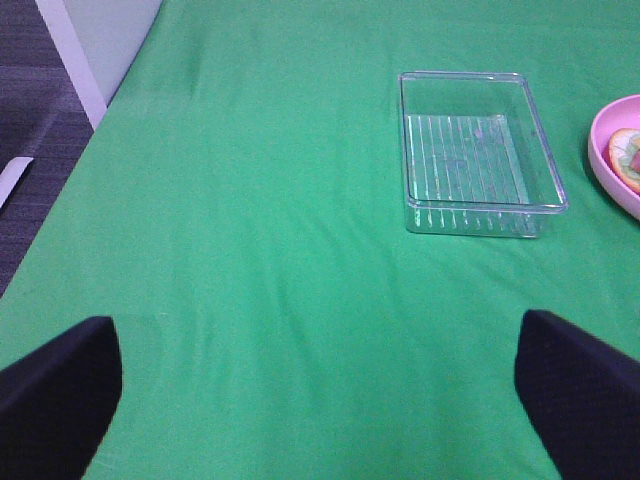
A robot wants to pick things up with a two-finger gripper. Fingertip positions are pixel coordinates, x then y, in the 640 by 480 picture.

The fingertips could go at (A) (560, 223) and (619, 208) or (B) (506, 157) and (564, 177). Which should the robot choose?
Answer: B

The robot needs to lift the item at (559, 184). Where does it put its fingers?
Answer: [[498, 147], [551, 134]]

